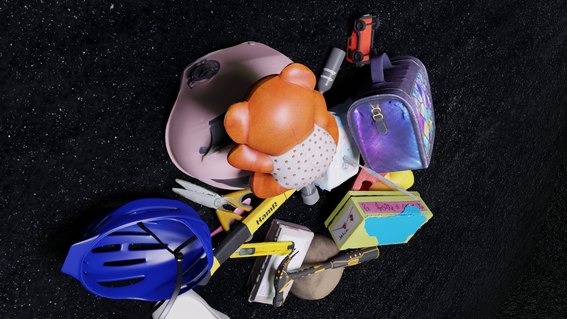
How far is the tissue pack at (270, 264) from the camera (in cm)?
88.4
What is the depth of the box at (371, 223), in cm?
93.8
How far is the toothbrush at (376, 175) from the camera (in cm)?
77.0
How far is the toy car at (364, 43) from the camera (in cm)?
81.0
